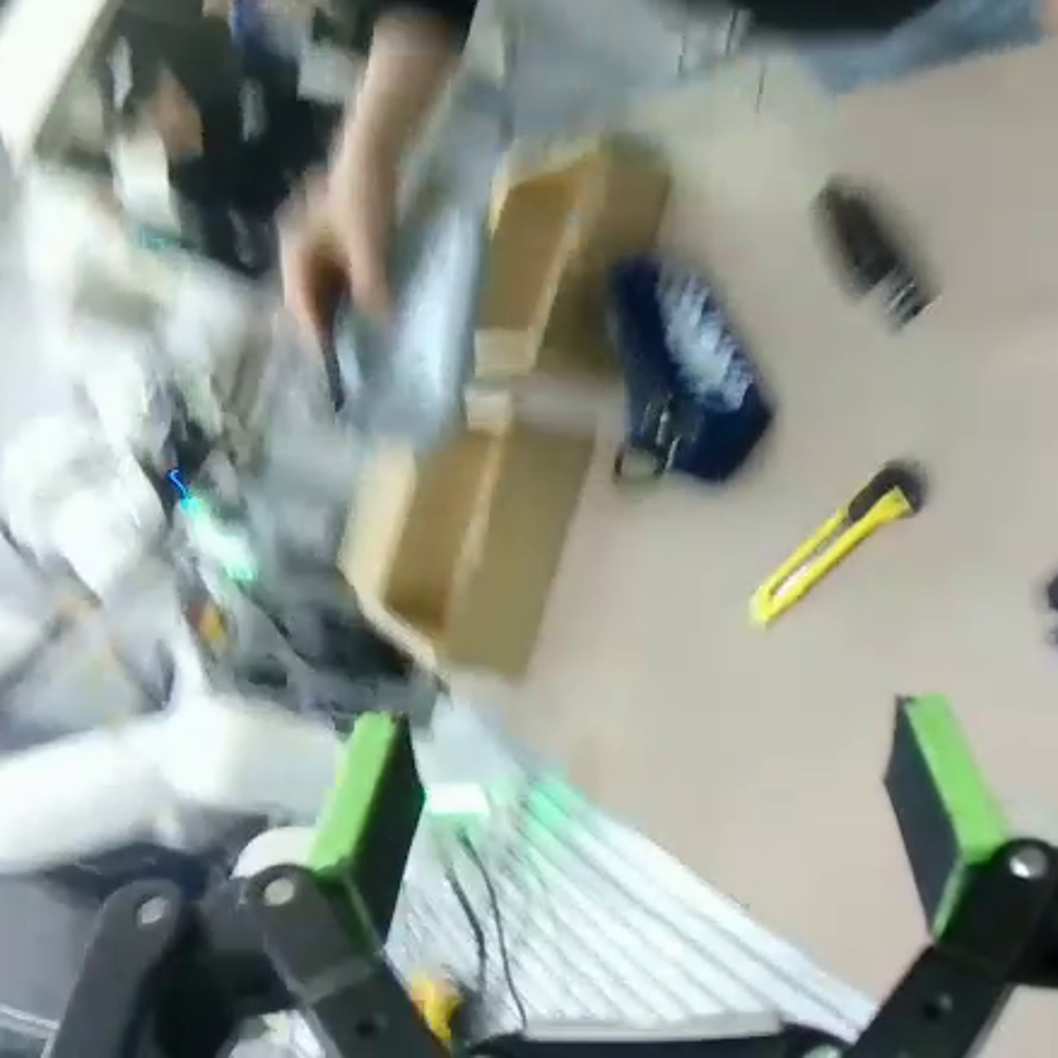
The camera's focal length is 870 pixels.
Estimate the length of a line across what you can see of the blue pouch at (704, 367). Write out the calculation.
Actual size: about 9.6 cm
Opposite edges: (622, 370), (752, 366)
Apparent size = sqrt((752 - 622)^2 + (370 - 366)^2) = 130 px
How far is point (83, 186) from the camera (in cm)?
457.7
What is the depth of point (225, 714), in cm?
82.8
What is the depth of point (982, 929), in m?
0.09
